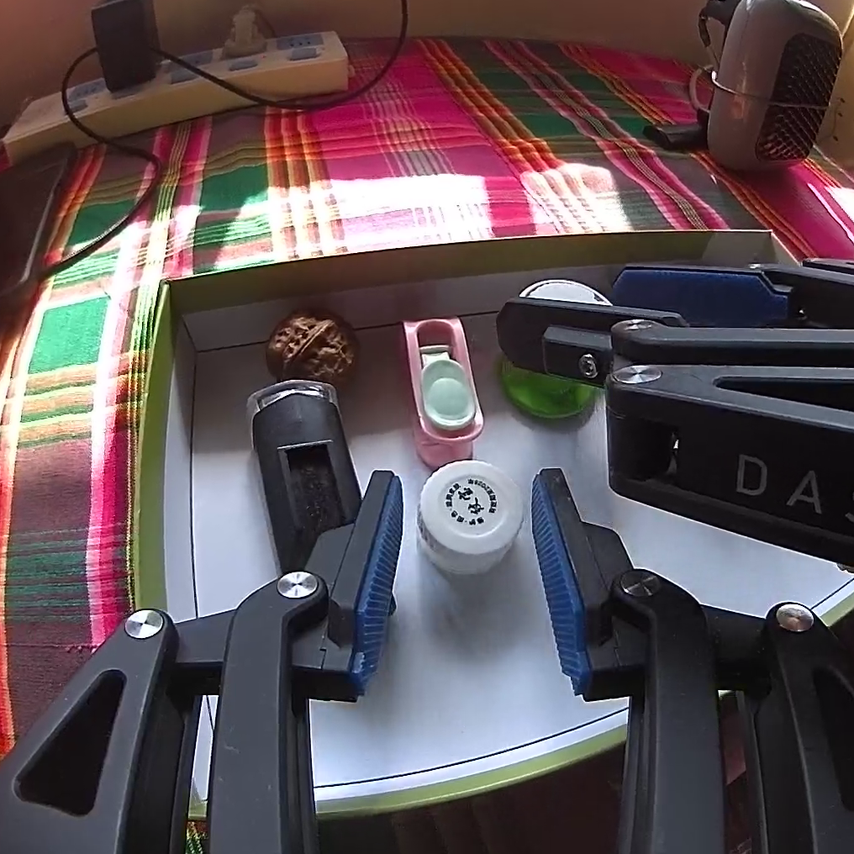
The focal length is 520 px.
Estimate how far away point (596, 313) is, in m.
0.11
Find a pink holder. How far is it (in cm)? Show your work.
Position in the image: (439, 444)
Endpoints: (414, 395), (476, 389)
Apparent size = √((476 − 414)² + (395 − 389)²) = 62 px
Actual size ≈ 1.7 cm
Depth = focal length × actual size ÷ apparent size = 520 × 1.7 ÷ 62 = 14.3 cm
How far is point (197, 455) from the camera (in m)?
0.14
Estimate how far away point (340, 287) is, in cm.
16.4
